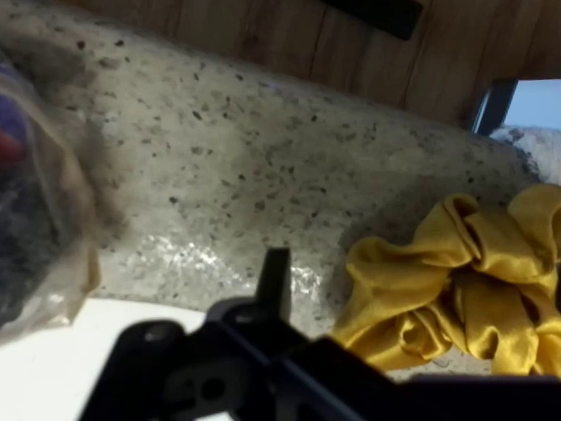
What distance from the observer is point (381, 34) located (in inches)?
39.48

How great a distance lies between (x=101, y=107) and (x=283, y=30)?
34.50 inches

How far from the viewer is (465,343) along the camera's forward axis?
183 millimetres

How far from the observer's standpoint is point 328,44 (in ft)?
3.294

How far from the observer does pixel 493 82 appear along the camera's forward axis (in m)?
1.026

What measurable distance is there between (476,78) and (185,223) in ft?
3.277

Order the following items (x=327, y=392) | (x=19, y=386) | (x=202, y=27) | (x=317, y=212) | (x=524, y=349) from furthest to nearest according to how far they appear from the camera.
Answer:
(x=202, y=27)
(x=19, y=386)
(x=317, y=212)
(x=524, y=349)
(x=327, y=392)

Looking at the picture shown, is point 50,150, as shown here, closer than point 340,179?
Yes

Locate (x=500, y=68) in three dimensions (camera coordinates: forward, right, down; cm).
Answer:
(102.8, 47.3, -30.8)

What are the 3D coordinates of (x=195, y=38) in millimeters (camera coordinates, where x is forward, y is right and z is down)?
(993, -163, -337)

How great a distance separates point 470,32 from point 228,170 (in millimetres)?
989

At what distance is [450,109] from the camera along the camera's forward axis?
3.434 feet

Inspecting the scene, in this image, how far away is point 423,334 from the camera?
18.2cm

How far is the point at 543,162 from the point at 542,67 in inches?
39.62

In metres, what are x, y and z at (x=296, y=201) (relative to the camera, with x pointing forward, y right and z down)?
(0.192, 0.007, -0.004)

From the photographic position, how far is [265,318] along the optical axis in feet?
0.379

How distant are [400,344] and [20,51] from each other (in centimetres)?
16.5

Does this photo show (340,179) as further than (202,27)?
No

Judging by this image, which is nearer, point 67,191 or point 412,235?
point 67,191

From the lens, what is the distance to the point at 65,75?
7.04 inches

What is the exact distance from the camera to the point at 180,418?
4.44 inches

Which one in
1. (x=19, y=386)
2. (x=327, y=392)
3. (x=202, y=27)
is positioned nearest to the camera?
(x=327, y=392)
